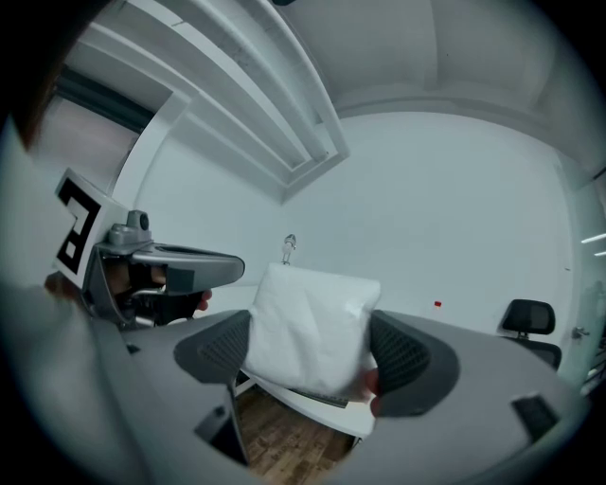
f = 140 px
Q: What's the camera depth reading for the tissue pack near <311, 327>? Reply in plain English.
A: The depth is 7.4 cm.
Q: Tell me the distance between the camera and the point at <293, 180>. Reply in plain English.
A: That's 120.5 cm.
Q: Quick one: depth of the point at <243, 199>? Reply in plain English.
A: About 89.2 cm.
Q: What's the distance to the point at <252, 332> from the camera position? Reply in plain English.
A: 8.1 cm or so.
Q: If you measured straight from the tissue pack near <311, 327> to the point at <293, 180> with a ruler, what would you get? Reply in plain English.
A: My estimate is 128.2 cm.
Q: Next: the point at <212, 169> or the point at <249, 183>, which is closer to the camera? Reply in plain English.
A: Looks like the point at <212, 169>.
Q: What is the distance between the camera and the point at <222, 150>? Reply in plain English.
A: Maybe 70.8 cm.
